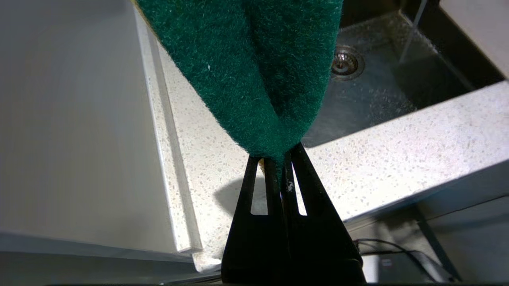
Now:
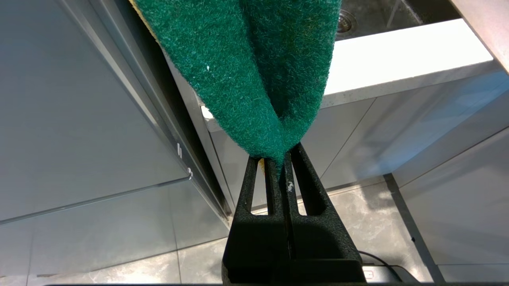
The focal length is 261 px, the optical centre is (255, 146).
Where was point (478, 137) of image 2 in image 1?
out of view
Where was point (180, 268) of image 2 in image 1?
out of view
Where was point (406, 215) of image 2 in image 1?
[436, 246]
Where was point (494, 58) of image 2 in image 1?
out of view
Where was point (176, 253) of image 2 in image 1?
out of view
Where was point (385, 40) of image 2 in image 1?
[410, 124]
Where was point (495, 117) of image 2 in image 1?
out of view
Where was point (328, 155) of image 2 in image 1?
hidden
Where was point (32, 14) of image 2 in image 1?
out of view
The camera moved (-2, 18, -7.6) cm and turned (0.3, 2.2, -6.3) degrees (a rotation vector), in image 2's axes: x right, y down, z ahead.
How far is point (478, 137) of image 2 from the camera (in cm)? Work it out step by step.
Same point in image 1: out of view, so can't triangulate
Estimated depth ≈ 68.6 cm
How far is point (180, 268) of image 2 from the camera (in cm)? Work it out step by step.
Same point in image 1: out of view, so can't triangulate
Estimated depth ≈ 103.3 cm
